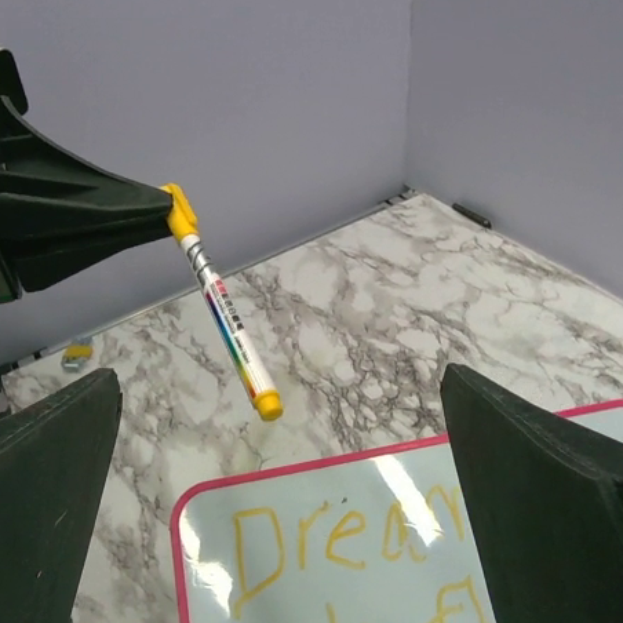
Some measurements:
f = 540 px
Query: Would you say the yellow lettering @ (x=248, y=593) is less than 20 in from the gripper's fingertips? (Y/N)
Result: Y
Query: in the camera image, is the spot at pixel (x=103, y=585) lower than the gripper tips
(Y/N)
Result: Y
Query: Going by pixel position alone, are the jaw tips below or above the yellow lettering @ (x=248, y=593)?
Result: above
